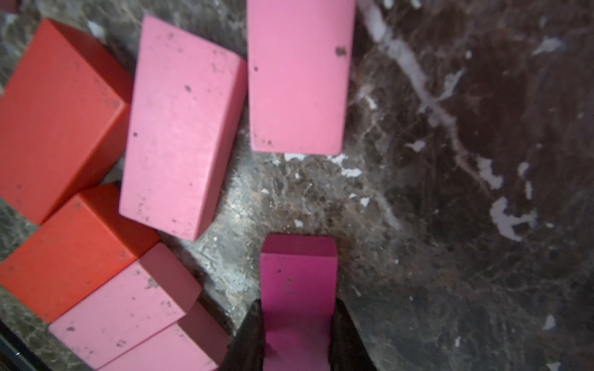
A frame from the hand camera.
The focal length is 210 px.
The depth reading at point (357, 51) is 0.070 metres.
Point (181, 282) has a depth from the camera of 0.091 metres.
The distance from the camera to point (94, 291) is 0.086 metres.
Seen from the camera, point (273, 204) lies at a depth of 0.087 metres.
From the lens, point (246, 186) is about 0.085 metres away.
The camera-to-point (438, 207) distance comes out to 0.084 metres.
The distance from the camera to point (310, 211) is 0.087 metres.
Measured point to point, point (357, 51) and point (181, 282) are 0.109 metres apart.
